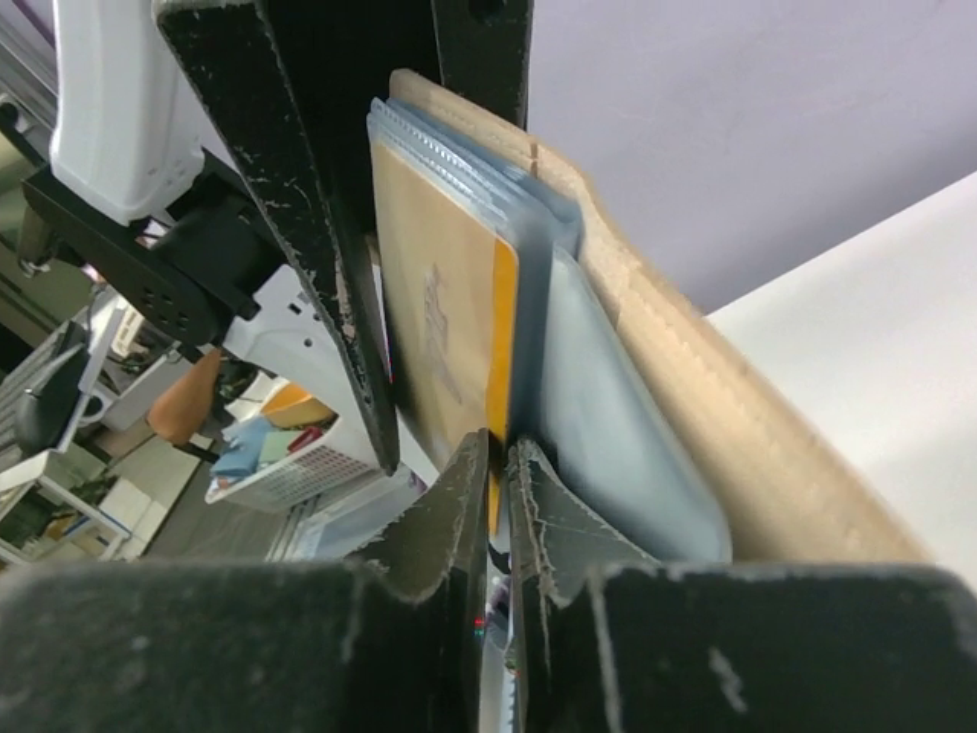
1. Would a move to the left bring the gripper in line with the tan cover located at (806, 515)?
No.
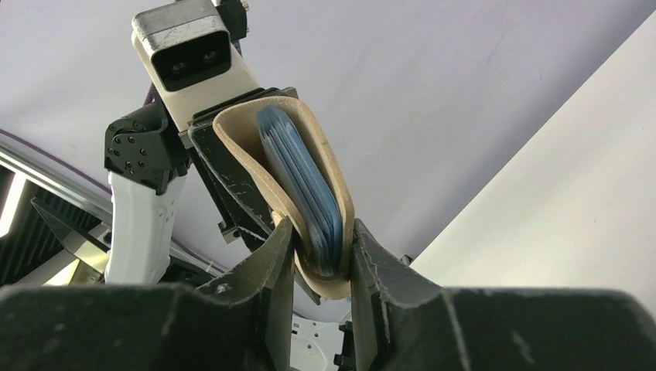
2. Would a move to the left bring the gripper in line with the card holder located at (288, 164)?
Yes.
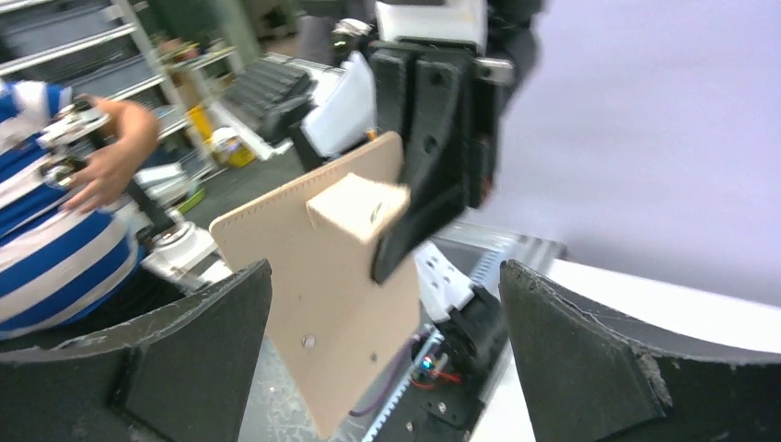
3. Would a move to the left bring the gripper in line with the tan cover located at (343, 319)?
Yes.
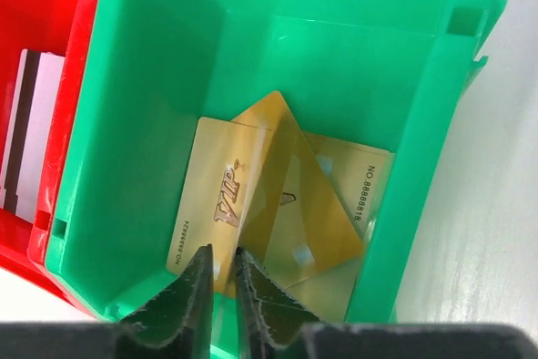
4. Would a move to the left bring the gripper in line with the green bin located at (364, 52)?
No.
